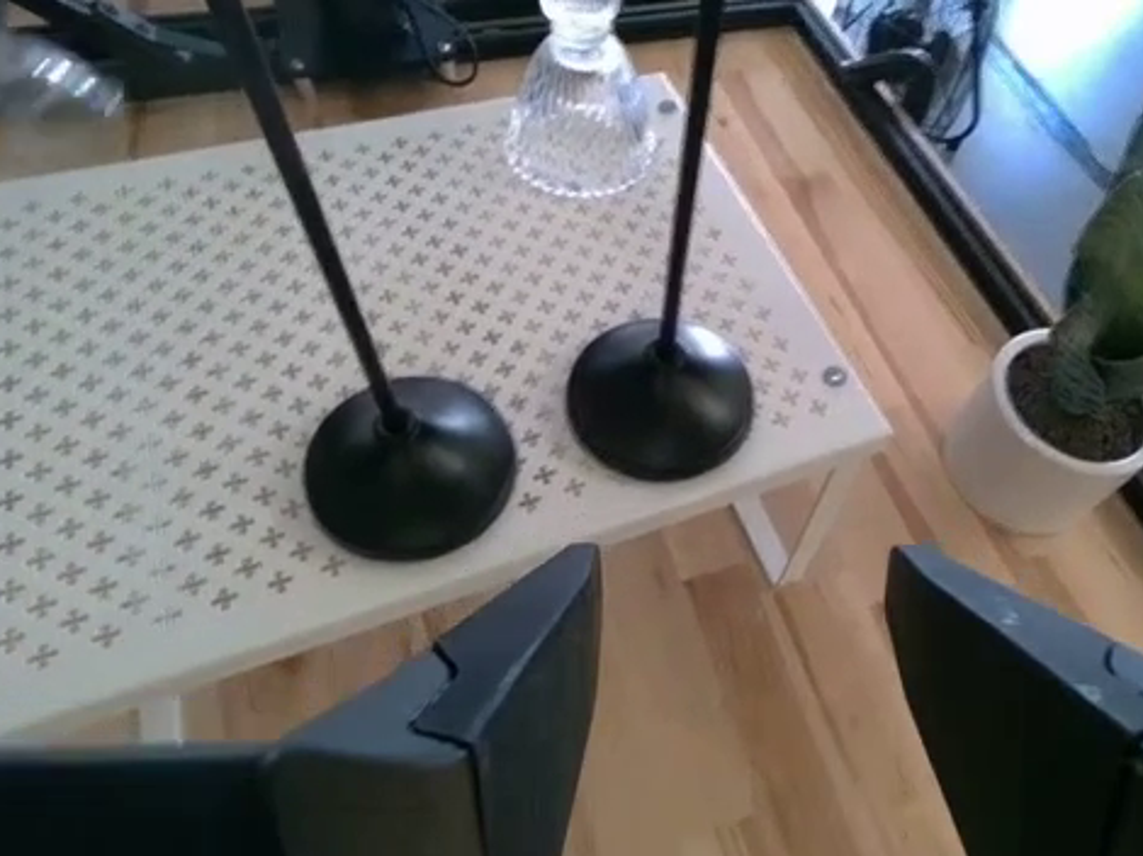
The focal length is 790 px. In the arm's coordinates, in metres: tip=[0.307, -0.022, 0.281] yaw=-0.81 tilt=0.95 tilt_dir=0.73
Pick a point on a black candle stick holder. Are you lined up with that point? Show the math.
Black candle stick holder: pixel (412, 453)
Going straight down, the gripper lands at: (672, 848)
Offset right in the image: about -0.091 m
Offset up in the image: about 0.088 m
Image right, in the arm's axes = (cos(yaw), sin(yaw)) = (cos(-0.81), sin(-0.81)) = (0.689, -0.724)
Image up, in the arm's axes = (-sin(yaw), cos(yaw)) = (0.724, 0.689)
Move = offset right * image right + offset up * image up = -0.091 * (0.689, -0.724) + 0.088 * (0.724, 0.689) = (0.001, 0.127) m
Goal = tip + move = (0.307, -0.022) + (0.001, 0.127) = (0.308, 0.105) m
Length of the move = sqrt(0.001^2 + 0.127^2) = 0.127 m
Lined up (within 0.02 m)? 0.127 >= 0.02, so no
